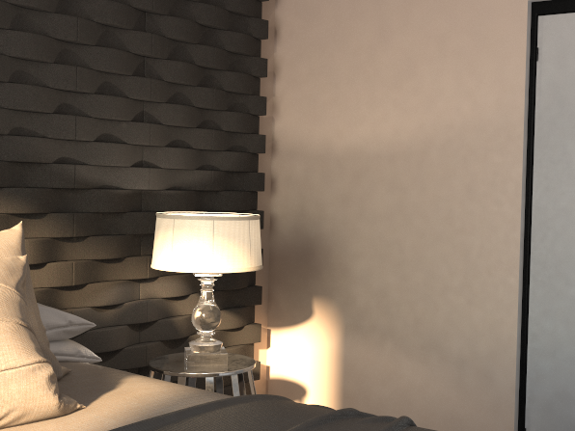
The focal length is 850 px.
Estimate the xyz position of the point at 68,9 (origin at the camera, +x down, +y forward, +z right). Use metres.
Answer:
(-0.84, 3.54, -0.88)

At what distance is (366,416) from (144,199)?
1.88m

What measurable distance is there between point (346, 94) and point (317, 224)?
27.5 inches

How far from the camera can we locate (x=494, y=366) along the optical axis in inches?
151

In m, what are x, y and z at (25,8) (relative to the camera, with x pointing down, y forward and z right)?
(-0.80, 3.39, -1.01)

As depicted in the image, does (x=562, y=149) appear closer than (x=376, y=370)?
Yes

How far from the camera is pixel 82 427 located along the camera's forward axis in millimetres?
2173

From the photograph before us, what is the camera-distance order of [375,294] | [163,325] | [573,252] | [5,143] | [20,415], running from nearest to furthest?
[20,415] → [5,143] → [573,252] → [163,325] → [375,294]

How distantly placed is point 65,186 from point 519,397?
7.18 ft

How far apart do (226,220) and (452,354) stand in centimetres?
132

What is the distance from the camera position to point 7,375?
83.4 inches

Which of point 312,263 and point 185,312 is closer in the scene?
point 185,312

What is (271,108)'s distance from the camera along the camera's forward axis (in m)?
4.65

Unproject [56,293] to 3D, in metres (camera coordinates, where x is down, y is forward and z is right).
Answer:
(0.32, 3.55, -0.93)

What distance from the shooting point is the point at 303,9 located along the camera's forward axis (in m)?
4.52

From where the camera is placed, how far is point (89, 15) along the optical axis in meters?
3.61

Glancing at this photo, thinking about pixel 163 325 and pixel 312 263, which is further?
pixel 312 263

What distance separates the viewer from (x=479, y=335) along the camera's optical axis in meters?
3.88

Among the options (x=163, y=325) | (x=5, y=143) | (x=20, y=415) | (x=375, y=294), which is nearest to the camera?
(x=20, y=415)

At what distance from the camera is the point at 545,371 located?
12.3 feet

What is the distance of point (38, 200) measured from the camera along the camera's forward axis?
3.42 meters

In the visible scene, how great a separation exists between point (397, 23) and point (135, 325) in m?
1.90

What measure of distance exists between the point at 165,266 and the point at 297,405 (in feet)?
4.00
